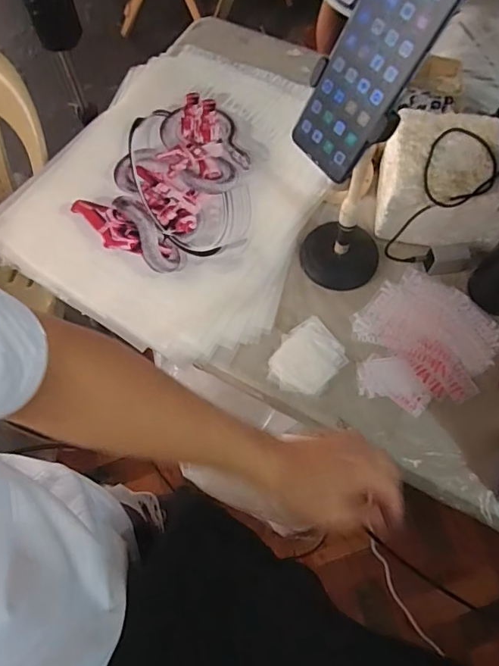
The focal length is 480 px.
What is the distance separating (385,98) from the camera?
1.279 feet

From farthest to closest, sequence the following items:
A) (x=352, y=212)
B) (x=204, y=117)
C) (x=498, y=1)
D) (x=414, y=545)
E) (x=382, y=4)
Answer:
1. (x=414, y=545)
2. (x=498, y=1)
3. (x=204, y=117)
4. (x=352, y=212)
5. (x=382, y=4)

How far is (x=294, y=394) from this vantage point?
1.958 ft

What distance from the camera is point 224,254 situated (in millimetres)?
680

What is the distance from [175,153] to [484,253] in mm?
482

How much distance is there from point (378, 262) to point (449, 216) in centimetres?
10.5

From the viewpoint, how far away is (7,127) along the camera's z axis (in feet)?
2.817

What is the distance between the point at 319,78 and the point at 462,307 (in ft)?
1.230

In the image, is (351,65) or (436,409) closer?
(351,65)

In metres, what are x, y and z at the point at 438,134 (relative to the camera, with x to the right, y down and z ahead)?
(0.246, -0.258, 0.630)

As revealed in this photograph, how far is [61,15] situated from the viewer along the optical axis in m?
0.896

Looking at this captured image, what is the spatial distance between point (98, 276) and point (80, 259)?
4.5 centimetres

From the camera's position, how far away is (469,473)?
56.0 cm

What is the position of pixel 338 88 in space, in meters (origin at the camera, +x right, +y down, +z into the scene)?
(0.076, -0.210, 0.416)

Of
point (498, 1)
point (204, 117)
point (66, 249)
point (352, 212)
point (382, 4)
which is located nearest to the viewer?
point (382, 4)

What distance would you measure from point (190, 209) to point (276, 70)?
346 millimetres

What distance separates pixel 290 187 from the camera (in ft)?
2.349

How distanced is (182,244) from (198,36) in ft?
1.552

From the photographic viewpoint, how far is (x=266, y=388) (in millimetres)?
607

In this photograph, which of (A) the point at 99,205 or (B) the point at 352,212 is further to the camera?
(A) the point at 99,205

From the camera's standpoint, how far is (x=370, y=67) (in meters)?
0.391

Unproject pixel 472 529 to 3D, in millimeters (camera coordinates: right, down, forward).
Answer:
(563, 494, 1200)
